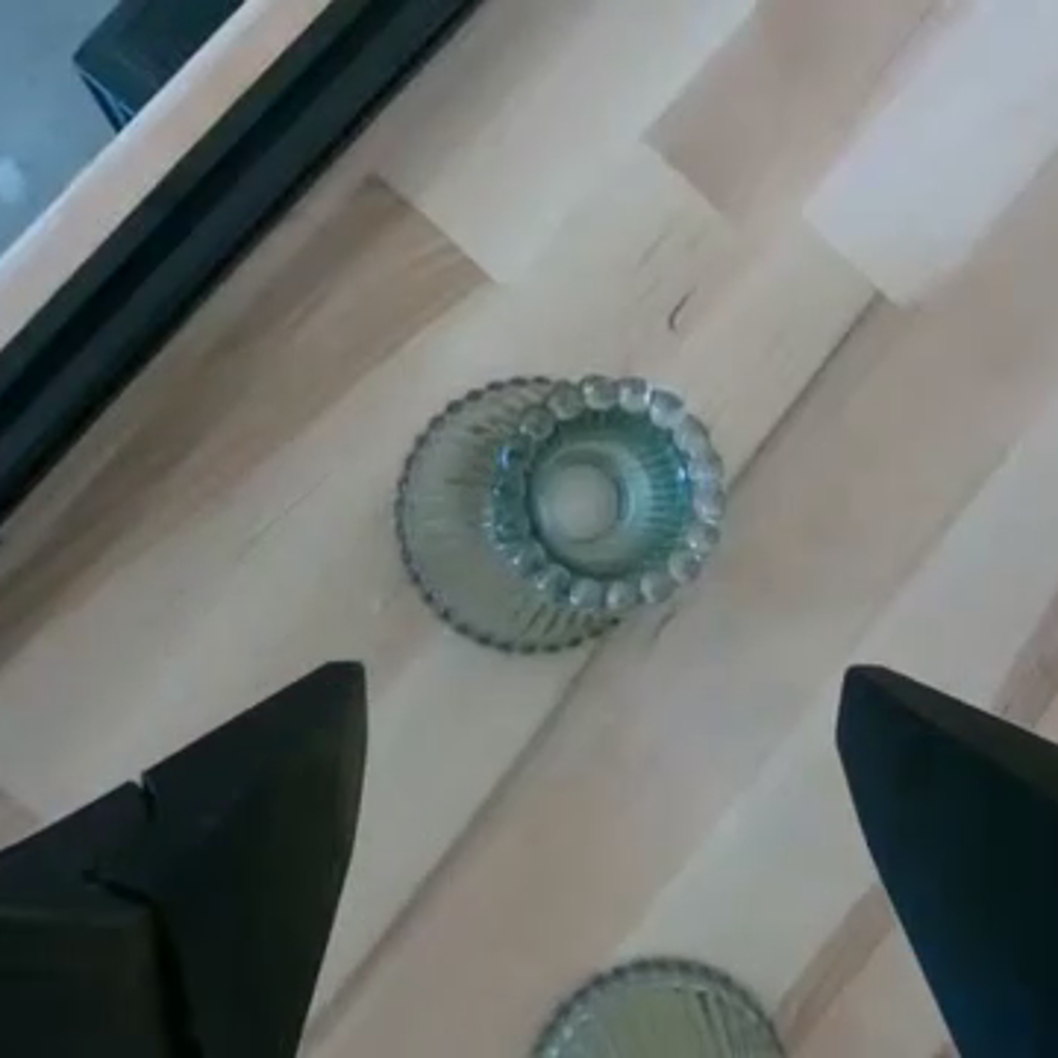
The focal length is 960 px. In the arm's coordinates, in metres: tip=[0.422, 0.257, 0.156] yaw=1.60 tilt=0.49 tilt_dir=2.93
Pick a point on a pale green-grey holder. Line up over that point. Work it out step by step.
Pale green-grey holder: pixel (559, 506)
Spot straight below the gripper: (498, 680)
Error right in the picture: about 0.002 m
Error up in the picture: about 0.031 m
Picture right, in the arm's axes = (cos(yaw), sin(yaw)) = (cos(1.60), sin(1.60)) = (-0.029, 1.000)
Picture up, in the arm's axes = (-sin(yaw), cos(yaw)) = (-1.000, -0.029)
Move = error right * picture right + error up * picture up = 0.002 * (-0.029, 1.000) + 0.031 * (-1.000, -0.029) = (-0.031, 0.001) m
Target = tip + move = (0.422, 0.257) + (-0.031, 0.001) = (0.391, 0.258) m
Distance to move = sqrt((-0.031)^2 + 0.001^2) = 0.031 m
Already lined up (within 0.02 m)? 0.031 >= 0.02, so no
